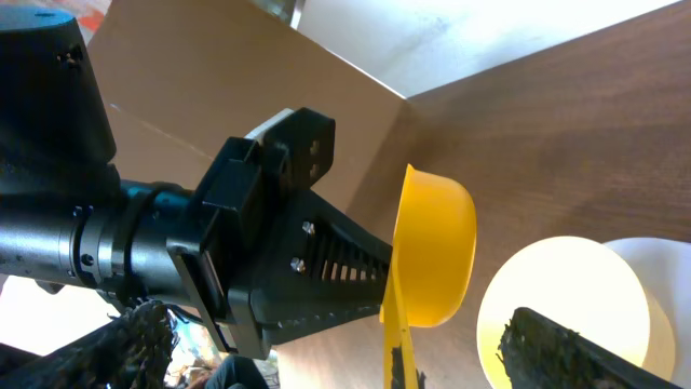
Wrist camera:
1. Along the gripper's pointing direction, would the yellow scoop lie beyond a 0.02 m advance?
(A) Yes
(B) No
A
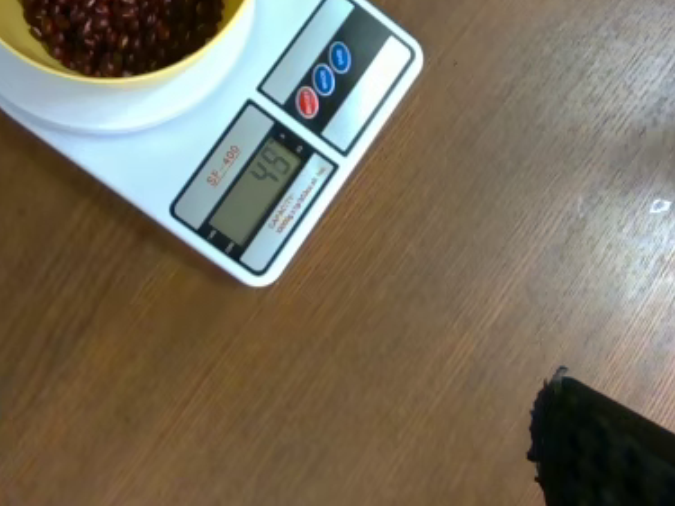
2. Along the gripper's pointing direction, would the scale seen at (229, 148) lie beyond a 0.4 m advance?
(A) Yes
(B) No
B
